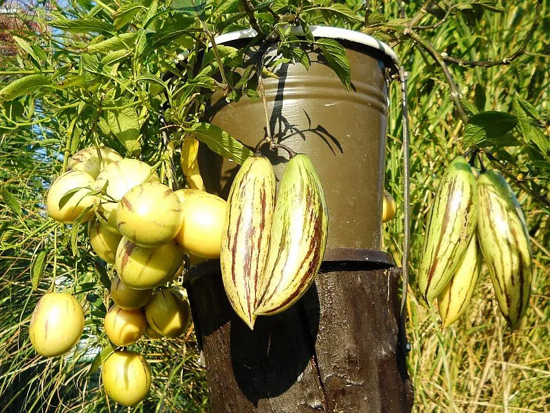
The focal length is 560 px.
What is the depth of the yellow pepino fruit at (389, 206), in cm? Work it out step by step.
Edges: (387, 191), (385, 223)
Real size ≈ 5.8 cm
Size in the image = √((387 - 385)² + (223 - 191)²) = 32 px
Depth = focal length × real size / size in the image = 560 × 5.8 / 32 = 101.5 cm
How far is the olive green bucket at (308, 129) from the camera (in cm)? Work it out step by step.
Edges: (328, 27), (328, 249)
Real size ≈ 30.6 cm
Size in the image = 249 - 27 = 222 px
Depth = focal length × real size / size in the image = 560 × 30.6 / 222 = 77.2 cm
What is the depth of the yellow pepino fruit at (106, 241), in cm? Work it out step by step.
Edges: (91, 220), (114, 263)
Real size ≈ 6.2 cm
Size in the image = √((114 - 91)² + (263 - 220)²) = 49 px
Depth = focal length × real size / size in the image = 560 × 6.2 / 49 = 70.9 cm
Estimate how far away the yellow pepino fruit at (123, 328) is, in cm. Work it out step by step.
Edges: (104, 324), (147, 324)
Real size ≈ 6.1 cm
Size in the image = 147 - 104 = 43 px
Depth = focal length × real size / size in the image = 560 × 6.1 / 43 = 79.4 cm
